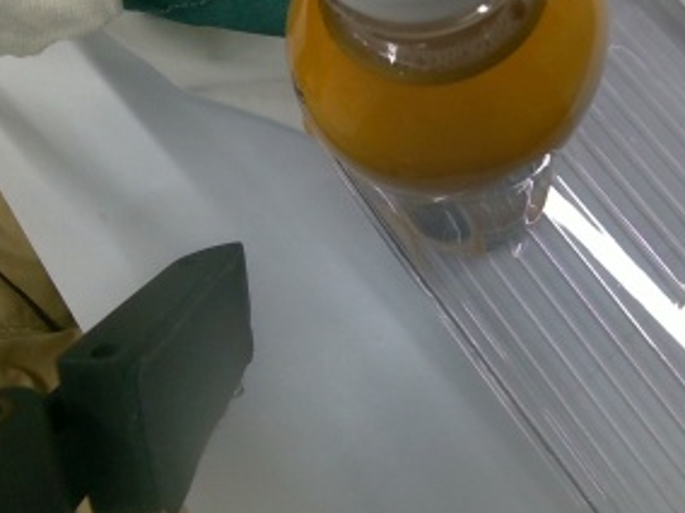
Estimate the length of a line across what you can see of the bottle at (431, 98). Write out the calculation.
Actual span ≈ 5.1 cm
Opposite edges: (300, 98), (589, 98)
Span in the image = 589 - 300 = 289 px
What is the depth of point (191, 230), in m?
0.236
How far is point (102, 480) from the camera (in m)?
0.065
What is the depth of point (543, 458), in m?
0.203
